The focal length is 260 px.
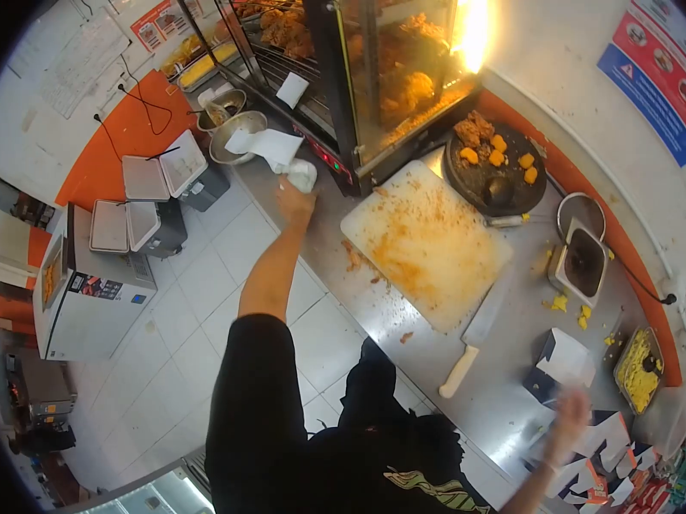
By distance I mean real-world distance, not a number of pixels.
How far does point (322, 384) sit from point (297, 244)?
1110mm

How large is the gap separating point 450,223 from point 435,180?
0.121m

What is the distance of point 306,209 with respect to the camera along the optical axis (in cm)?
56.7

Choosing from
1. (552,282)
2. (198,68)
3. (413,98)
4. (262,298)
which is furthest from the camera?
(198,68)

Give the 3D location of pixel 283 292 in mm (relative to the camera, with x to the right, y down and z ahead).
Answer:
(-91, 54, 395)

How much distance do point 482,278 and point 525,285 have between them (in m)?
0.126

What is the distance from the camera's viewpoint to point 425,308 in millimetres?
549

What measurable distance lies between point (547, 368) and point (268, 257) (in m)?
0.632

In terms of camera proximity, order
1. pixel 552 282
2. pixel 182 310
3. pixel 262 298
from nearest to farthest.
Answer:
pixel 262 298, pixel 552 282, pixel 182 310

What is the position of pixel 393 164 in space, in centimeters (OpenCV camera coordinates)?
(12.2, -22.7, 60.8)

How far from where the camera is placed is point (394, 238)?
0.593m

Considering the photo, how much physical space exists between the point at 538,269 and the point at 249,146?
84.6 centimetres

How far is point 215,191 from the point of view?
1557mm

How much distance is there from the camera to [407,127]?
1.697 feet

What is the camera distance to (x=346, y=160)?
0.499 m

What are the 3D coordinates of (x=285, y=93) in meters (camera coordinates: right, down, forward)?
(-0.156, -0.421, 0.573)

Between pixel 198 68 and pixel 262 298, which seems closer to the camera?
pixel 262 298

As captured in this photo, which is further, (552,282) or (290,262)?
(552,282)

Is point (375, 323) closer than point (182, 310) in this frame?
Yes

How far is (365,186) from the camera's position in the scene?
1.938 ft

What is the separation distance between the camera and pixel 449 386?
1.632 ft

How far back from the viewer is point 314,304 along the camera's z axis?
1.398 meters

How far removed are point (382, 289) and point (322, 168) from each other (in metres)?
0.353
